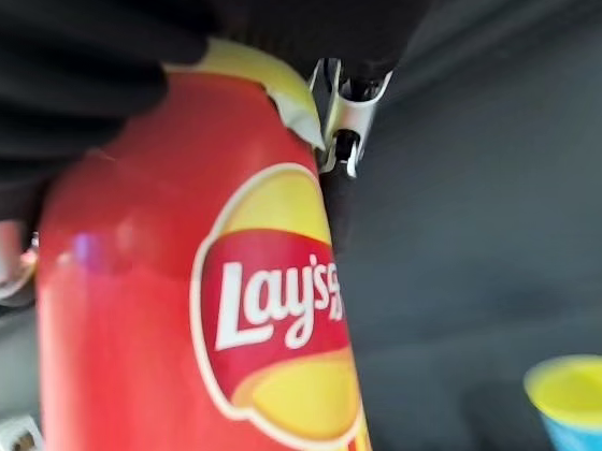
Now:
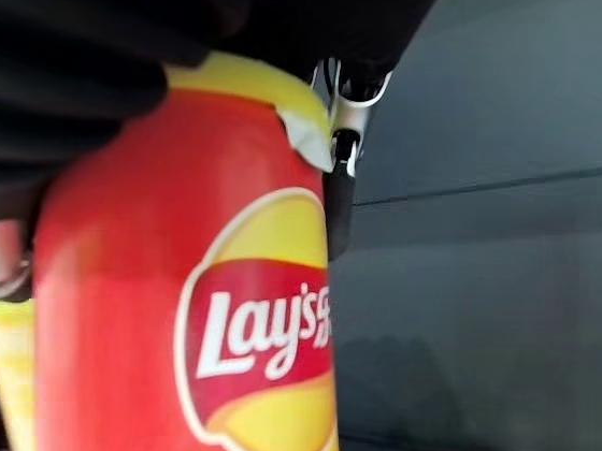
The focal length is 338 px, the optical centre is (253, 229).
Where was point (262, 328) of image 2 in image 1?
moved
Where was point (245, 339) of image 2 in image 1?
moved
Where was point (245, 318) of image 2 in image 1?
moved
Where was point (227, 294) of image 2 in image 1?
moved
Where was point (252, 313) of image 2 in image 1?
moved
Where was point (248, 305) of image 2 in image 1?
moved
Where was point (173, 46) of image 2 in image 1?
on the gripper
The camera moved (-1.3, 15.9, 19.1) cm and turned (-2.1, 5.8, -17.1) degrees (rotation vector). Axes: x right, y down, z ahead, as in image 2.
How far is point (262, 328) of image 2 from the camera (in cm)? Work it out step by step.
In image 1: it moved, so can't triangulate
Depth: about 6.3 cm
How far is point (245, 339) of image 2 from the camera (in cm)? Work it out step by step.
In image 1: it moved, so can't triangulate
Depth: about 6.2 cm
